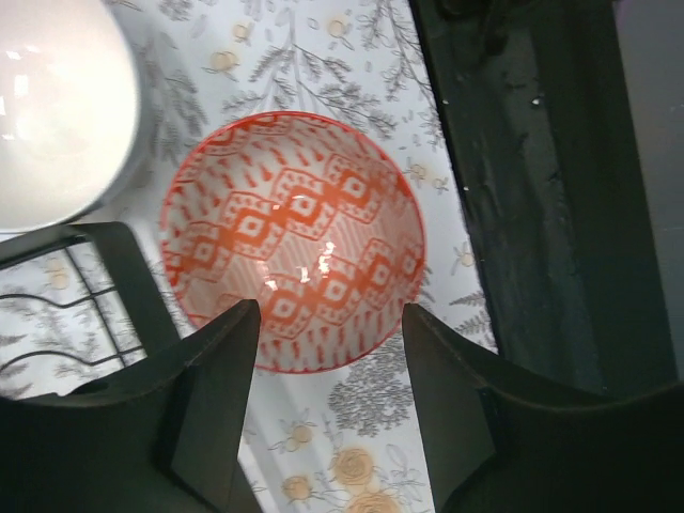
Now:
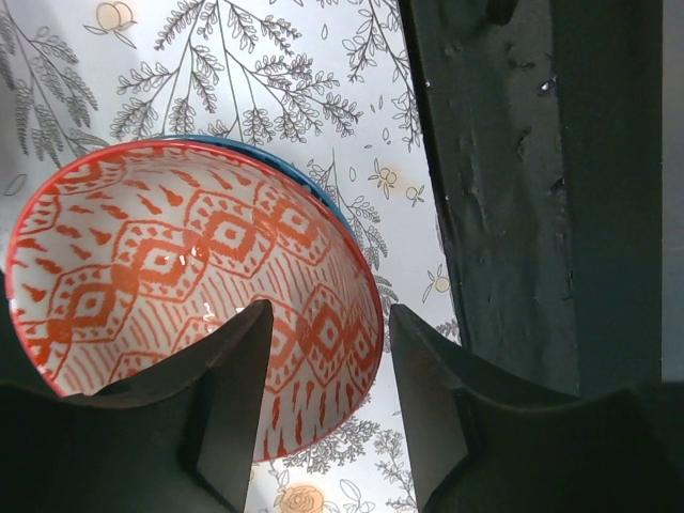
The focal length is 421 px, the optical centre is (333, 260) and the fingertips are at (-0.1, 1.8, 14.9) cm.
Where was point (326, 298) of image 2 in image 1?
[378, 248]
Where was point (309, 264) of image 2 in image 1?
[364, 223]
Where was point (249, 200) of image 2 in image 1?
[321, 174]
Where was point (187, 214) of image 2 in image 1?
[274, 188]
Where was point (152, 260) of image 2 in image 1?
[245, 225]
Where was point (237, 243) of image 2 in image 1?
[309, 211]
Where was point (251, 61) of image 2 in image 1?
[316, 88]
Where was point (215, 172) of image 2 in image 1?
[299, 150]
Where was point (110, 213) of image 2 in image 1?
[224, 181]
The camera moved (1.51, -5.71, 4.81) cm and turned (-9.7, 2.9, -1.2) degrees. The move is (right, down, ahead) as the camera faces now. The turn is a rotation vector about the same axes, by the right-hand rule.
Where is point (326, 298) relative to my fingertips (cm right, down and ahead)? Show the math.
Same point in image 1: (378, 248)
Lens distortion: small
Without the rotation = (378, 248) rotated by (9.7, -2.9, 1.2) degrees = (358, 177)
Shift in y = 177 - 298 = -121 px
Pixels from centre = 177 - 260 = -83 px
Depth = (focal length * move down - pixels from centre * move ahead) / shift = (421 * (-5.71) - (-83) * 4.81) / (-121) = (-2403.91 - (-399.23)) / (-121) = -2004.68 / (-121) = 16.6 cm
Right of the camera = (x - centre x) * depth / focal length = (326 - 333) * 16.6 / 421 = -0.3 cm
Down from the camera = (y - centre y) * depth / focal length = (298 - 260) * 16.6 / 421 = 1.5 cm
Offset = (right, down, depth) - fingertips = (-0.3, 1.5, 16.6) - (-0.1, 1.8, 14.9) = (-0.2, -0.3, 1.7) cm
Would the fingertips close on that exact spot? maybe
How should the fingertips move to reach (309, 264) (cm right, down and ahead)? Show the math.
Same point in image 1: (364, 223)
Lens distortion: small
Without the rotation = (364, 223) rotated by (9.7, -2.9, 1.2) degrees = (345, 150)
Shift in y = 150 - 264 = -114 px
Pixels from centre = 150 - 260 = -110 px
Depth = (focal length * move down - pixels from centre * move ahead) / shift = (421 * (-5.71) - (-110) * 4.81) / (-114) = (-2403.91 - (-529.1)) / (-114) = -1874.81 / (-114) = 16.4 cm
Right of the camera = (x - centre x) * depth / focal length = (309 - 333) * 16.4 / 421 = -0.9 cm
Down from the camera = (y - centre y) * depth / focal length = (264 - 260) * 16.4 / 421 = 0.2 cm
Offset = (right, down, depth) - fingertips = (-0.9, 0.2, 16.4) - (-0.1, 1.8, 14.9) = (-0.8, -1.6, 1.5) cm
Would the fingertips close on that exact spot? no
